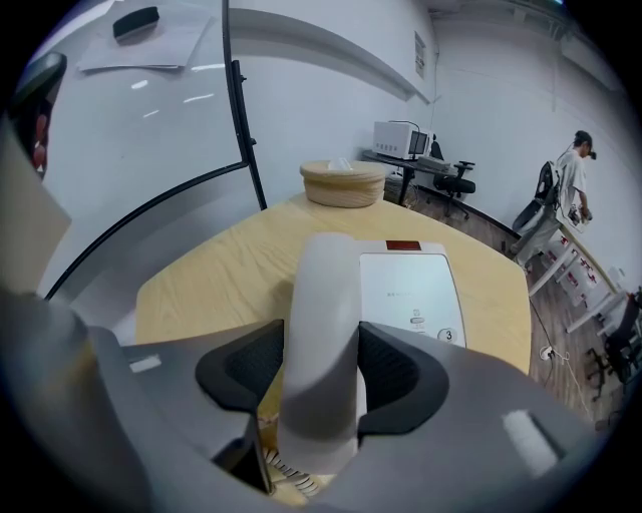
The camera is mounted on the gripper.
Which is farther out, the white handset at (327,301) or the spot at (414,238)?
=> the spot at (414,238)
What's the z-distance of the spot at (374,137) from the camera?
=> approx. 968 mm
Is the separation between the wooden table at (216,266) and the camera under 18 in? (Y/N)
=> Y
